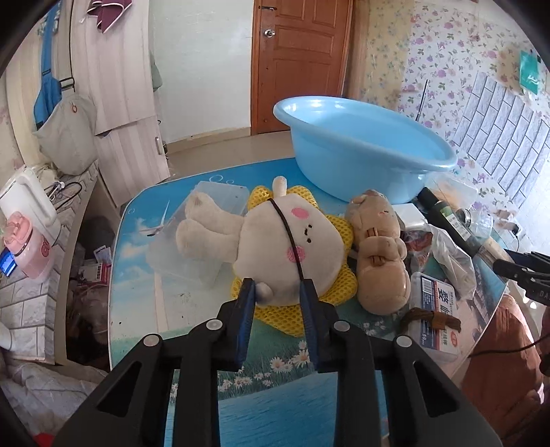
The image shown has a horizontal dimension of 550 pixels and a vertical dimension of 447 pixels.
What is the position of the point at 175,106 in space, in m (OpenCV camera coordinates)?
(-0.721, -0.881, 1.191)

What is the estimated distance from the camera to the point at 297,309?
13.4 cm

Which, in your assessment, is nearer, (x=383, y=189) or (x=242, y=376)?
(x=242, y=376)

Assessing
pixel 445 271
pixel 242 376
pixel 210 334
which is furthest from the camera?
pixel 445 271

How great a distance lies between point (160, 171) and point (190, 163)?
411mm

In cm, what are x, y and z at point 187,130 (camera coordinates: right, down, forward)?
(-67.0, -76.0, 137.2)

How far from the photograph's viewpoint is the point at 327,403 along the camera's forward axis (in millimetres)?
107

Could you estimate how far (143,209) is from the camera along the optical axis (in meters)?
0.236

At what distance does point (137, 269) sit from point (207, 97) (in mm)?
1519

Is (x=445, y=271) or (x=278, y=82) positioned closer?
(x=445, y=271)

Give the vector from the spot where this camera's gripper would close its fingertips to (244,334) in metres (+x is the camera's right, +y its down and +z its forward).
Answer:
(-0.013, 0.008, -0.051)

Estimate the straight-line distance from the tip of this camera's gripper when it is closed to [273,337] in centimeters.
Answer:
4.6

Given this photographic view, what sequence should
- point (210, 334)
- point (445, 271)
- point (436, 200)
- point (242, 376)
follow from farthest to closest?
point (436, 200) → point (445, 271) → point (242, 376) → point (210, 334)

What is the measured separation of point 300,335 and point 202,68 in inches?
63.22

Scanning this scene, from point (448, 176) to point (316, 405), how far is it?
1.069 ft

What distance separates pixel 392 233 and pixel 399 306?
5.8cm

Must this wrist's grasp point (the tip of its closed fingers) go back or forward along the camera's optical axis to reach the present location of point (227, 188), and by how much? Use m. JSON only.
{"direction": "forward", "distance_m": 0.086}

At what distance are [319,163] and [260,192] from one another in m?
0.112

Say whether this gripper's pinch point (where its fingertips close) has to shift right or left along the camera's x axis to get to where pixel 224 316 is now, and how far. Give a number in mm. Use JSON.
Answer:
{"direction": "left", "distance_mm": 22}

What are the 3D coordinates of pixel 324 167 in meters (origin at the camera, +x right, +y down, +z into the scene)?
(0.055, -0.073, 0.233)

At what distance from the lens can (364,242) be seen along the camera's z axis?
0.480 ft

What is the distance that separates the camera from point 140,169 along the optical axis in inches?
33.18

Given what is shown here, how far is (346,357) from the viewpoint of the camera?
59 millimetres

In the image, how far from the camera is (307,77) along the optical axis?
1.418 meters

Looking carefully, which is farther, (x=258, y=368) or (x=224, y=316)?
(x=258, y=368)

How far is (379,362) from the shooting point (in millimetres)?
60

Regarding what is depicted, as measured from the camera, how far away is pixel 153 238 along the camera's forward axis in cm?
20.4
